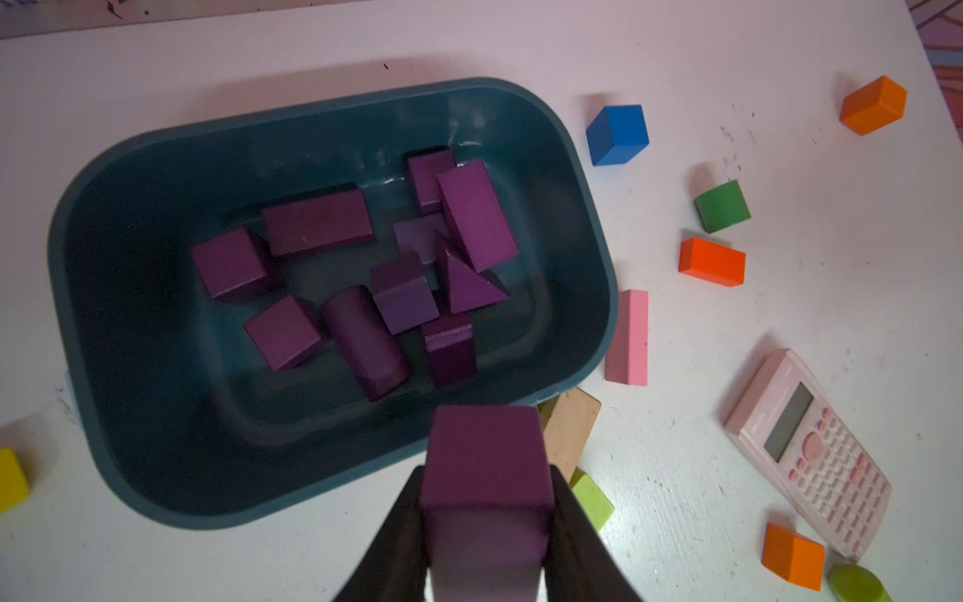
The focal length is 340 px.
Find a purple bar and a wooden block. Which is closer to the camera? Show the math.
Purple bar: at (326, 222), depth: about 20.4 cm
Wooden block: at (710, 262), depth: about 26.1 cm
Compare the depths: 20.4 < 26.1
Closer to the camera: purple bar
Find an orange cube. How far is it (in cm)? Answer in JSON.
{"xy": [794, 557], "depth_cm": 23.9}
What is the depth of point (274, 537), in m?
0.194
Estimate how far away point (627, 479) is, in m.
0.240
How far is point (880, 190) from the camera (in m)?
0.325
